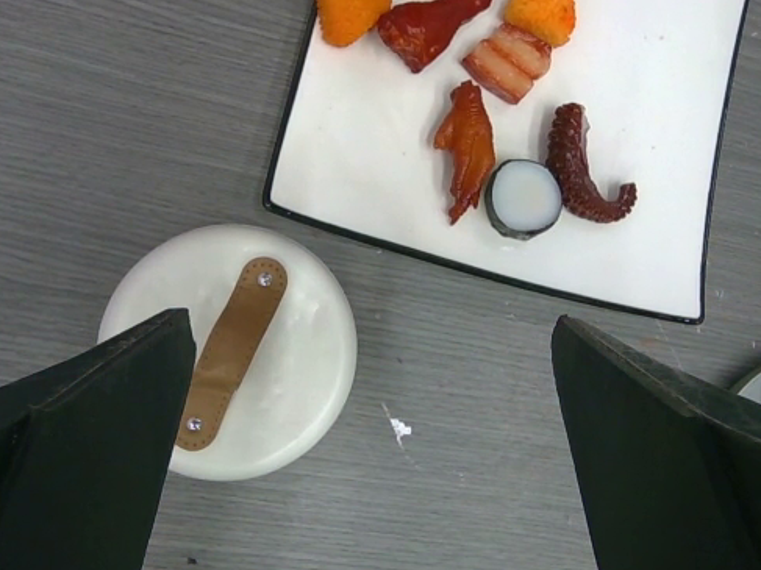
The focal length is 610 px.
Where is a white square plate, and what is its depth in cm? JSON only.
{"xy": [661, 191], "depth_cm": 30.3}
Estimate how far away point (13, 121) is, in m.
0.261
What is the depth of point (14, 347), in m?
0.255
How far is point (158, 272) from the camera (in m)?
0.247
